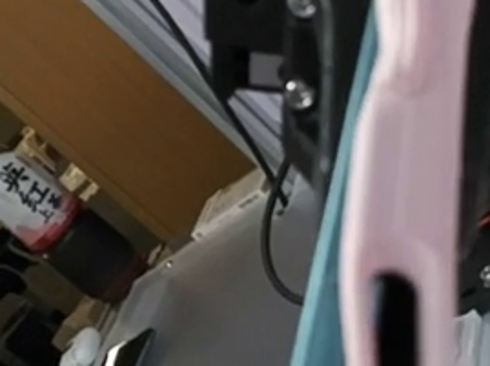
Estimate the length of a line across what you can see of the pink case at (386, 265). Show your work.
True size ≈ 1.2 cm
Opposite edges: (341, 261), (454, 272)
Apparent size = √((454 − 341)² + (272 − 261)²) = 114 px
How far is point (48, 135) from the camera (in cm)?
163.1
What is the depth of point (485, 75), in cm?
14.7
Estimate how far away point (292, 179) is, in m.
0.817
